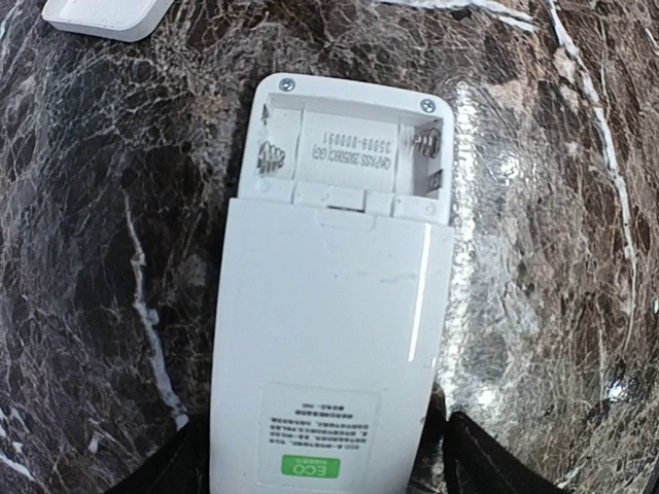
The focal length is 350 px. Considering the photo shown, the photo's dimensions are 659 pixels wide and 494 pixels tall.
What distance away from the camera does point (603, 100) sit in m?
0.098

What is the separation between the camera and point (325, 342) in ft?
0.257

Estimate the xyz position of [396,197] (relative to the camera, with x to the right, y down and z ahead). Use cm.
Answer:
(1.7, -1.2, 7.9)

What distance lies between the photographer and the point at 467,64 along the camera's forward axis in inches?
3.82

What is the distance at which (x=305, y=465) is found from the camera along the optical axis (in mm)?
79

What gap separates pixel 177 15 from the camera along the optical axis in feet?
0.312

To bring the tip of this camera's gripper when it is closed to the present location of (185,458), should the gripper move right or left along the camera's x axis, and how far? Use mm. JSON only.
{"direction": "left", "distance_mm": 37}

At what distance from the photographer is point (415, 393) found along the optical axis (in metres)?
0.079

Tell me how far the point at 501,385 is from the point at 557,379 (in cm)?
2.4

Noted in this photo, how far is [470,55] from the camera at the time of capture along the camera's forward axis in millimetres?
97

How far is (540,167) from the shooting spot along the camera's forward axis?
97 mm

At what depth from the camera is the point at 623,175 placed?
0.322 feet

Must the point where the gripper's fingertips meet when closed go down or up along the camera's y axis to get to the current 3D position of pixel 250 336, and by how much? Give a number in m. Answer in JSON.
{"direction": "up", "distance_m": 0.034}

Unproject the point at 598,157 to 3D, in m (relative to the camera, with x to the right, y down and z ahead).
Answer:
(0.101, -0.033, 0.098)

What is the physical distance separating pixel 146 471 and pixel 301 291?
0.056 m

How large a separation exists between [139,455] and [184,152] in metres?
0.101

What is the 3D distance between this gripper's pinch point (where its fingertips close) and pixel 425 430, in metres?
0.031

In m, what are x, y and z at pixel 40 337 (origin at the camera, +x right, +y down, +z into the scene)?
(-0.098, 0.031, 0.094)

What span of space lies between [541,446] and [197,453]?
0.117 metres

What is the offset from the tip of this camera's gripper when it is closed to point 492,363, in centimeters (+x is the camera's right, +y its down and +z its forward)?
(5.1, -1.8, 0.5)

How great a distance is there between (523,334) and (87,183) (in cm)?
14.7

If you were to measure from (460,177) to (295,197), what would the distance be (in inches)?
2.02
